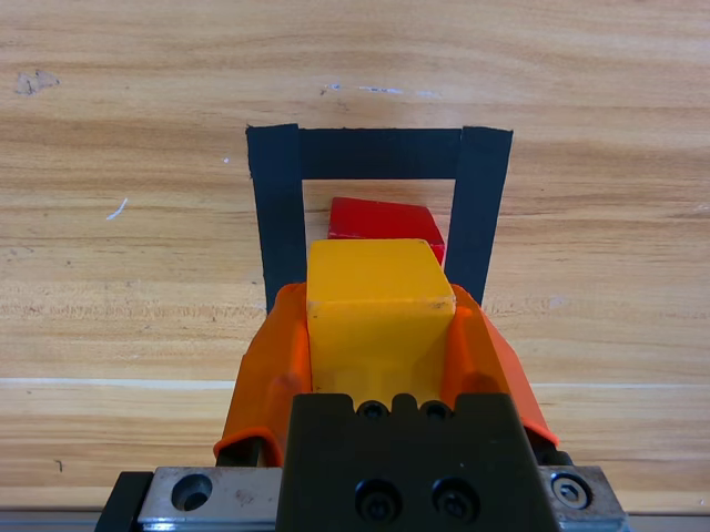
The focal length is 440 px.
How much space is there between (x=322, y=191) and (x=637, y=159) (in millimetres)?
126

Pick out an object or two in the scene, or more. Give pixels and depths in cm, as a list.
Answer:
- tape square (377, 155): 17.1 cm
- yellow cube (377, 316): 11.8 cm
- red cube (385, 227): 16.3 cm

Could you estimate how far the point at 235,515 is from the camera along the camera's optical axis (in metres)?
0.073

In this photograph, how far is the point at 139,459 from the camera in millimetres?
261

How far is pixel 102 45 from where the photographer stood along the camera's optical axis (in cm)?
15.3

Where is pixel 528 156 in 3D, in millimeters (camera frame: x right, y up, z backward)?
(69, 47, -171)

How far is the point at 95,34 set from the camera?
0.495 ft

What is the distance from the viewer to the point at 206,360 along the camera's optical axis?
222 millimetres

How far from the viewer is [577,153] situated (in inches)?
6.70

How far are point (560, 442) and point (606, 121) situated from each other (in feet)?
0.596

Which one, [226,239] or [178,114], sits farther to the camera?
[226,239]

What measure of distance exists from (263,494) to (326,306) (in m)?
0.052

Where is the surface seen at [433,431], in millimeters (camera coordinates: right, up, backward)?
(13, -27, -74)

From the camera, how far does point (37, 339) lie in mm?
216

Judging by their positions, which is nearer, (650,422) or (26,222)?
(26,222)

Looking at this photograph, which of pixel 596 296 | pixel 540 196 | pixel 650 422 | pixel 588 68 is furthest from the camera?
pixel 650 422

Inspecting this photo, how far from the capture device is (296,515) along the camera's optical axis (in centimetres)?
6.2

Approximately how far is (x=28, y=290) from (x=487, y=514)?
0.225 metres
